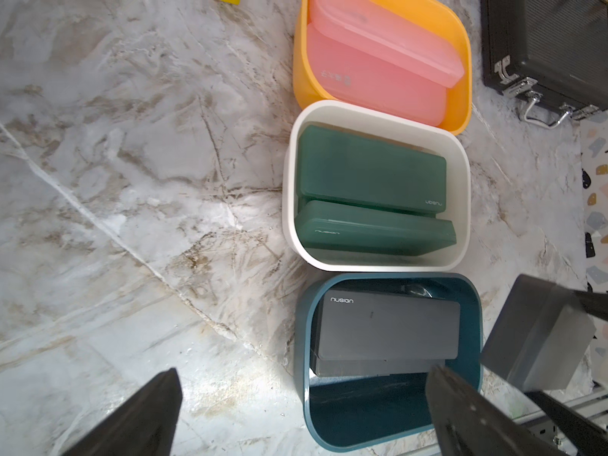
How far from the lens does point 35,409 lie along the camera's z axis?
214mm

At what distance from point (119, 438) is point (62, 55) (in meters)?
0.324

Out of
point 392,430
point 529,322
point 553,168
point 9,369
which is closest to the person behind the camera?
point 529,322

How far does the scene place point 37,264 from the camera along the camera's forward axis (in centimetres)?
22.4

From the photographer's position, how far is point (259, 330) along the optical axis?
0.944 ft

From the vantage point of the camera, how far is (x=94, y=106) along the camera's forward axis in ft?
0.819

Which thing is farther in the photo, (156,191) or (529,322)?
(156,191)

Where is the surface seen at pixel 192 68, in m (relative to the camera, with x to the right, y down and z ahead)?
(-0.122, -0.162, 0.286)

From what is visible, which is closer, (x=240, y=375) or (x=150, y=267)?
(x=150, y=267)

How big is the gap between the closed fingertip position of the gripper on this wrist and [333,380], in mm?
252

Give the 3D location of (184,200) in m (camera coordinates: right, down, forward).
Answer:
(-0.126, -0.026, 0.271)

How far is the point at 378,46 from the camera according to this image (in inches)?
11.92

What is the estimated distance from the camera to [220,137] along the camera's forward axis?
0.290m

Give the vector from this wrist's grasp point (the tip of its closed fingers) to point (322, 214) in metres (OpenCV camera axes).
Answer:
(0.017, -0.065, 0.155)

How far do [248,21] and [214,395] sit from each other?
399mm

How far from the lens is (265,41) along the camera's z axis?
1.048 feet

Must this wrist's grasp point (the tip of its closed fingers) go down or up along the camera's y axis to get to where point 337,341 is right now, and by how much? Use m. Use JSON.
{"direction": "down", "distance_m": 0.057}

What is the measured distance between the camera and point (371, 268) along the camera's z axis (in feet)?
0.887

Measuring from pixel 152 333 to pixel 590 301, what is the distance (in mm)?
371

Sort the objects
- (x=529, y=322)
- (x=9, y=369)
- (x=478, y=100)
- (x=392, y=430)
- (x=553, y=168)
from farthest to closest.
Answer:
(x=553, y=168) > (x=478, y=100) > (x=392, y=430) > (x=9, y=369) > (x=529, y=322)

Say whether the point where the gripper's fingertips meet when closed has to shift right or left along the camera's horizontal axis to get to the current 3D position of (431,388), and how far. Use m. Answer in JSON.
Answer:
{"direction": "right", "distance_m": 0.046}

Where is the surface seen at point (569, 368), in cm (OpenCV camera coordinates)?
(22.7, 11.2, 21.5)

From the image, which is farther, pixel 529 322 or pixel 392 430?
pixel 392 430

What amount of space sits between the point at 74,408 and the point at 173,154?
0.238 meters

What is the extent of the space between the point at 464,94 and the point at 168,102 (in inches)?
14.59

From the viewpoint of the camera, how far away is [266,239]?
29.9cm

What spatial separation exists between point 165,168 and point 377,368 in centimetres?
32.2
